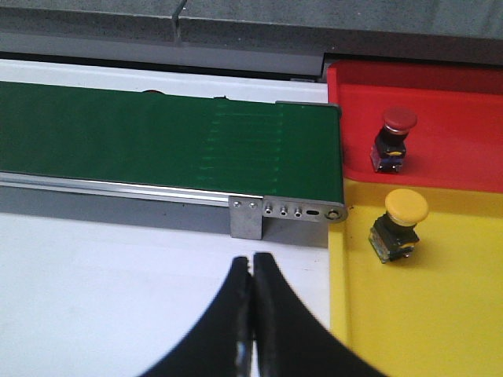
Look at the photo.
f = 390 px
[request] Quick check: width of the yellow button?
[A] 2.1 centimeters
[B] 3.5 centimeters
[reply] B
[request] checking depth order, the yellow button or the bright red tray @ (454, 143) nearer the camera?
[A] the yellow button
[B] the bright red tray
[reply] A
